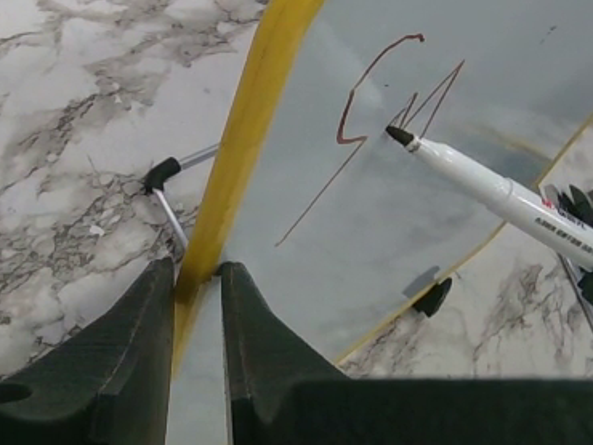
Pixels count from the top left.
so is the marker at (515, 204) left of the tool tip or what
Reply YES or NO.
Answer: NO
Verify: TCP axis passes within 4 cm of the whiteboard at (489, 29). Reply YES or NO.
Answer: NO
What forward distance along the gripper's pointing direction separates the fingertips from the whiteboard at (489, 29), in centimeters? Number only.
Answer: 5.2
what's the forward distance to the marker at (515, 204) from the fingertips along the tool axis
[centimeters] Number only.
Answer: 2.0
